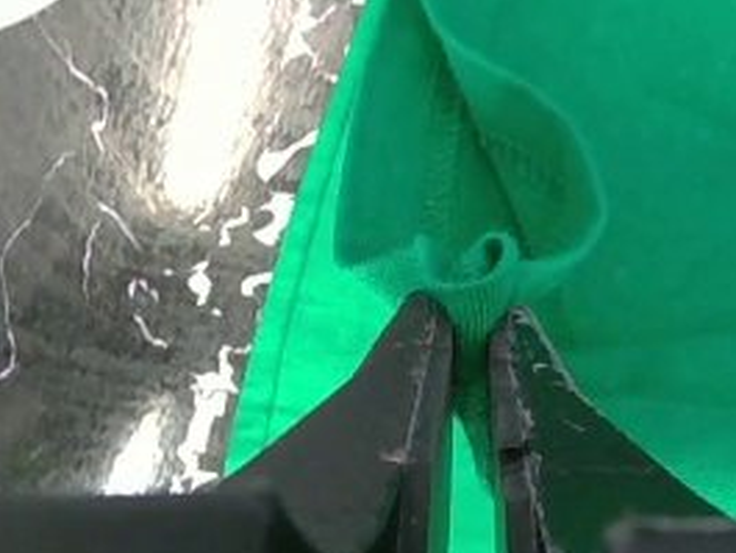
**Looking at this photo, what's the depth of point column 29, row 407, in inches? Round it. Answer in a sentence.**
Relative to the camera, point column 29, row 407 sits at a depth of 14 inches.

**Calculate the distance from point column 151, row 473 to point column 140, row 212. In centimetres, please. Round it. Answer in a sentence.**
From point column 151, row 473 to point column 140, row 212 it is 9 centimetres.

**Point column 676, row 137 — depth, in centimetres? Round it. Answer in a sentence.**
In this image, the depth of point column 676, row 137 is roughly 26 centimetres.

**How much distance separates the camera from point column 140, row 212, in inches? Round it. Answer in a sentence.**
Along the camera's viewing axis, point column 140, row 212 is 12 inches out.

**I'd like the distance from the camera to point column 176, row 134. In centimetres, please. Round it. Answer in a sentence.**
The distance from the camera to point column 176, row 134 is 29 centimetres.

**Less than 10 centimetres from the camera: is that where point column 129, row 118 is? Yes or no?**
No.

